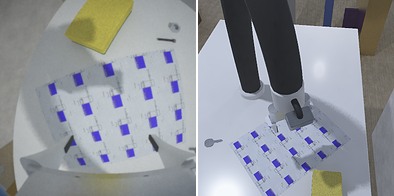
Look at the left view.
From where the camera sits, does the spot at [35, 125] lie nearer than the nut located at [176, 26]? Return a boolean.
False
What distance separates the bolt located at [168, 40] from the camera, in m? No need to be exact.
0.17
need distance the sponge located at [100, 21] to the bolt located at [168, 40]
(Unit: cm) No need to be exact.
13
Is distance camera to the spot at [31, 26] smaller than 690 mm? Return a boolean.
True
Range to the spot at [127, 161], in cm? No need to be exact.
22
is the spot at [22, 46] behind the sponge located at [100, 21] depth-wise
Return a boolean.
True
